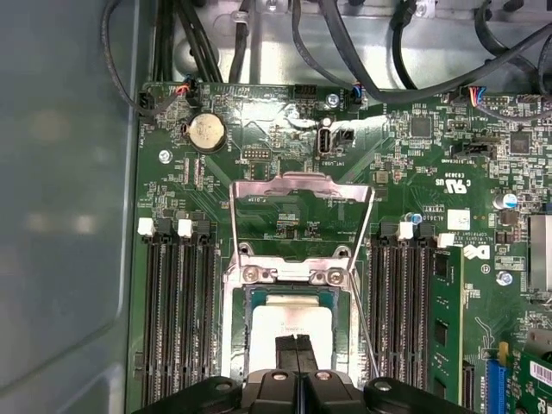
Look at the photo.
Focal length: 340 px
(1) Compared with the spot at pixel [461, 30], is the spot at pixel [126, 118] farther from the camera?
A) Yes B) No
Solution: B
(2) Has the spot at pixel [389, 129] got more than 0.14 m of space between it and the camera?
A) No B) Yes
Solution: B
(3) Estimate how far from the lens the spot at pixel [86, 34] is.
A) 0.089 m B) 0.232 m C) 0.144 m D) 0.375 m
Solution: C
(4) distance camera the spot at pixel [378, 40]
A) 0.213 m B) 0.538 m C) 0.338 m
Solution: A
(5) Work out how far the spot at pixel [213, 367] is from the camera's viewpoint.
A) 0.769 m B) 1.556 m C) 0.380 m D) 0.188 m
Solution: D
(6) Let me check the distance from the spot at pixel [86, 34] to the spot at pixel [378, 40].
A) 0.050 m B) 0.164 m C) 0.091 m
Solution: B
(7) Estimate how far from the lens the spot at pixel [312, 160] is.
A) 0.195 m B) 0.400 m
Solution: A
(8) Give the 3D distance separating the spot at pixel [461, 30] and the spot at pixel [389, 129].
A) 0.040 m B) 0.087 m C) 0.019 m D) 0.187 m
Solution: B
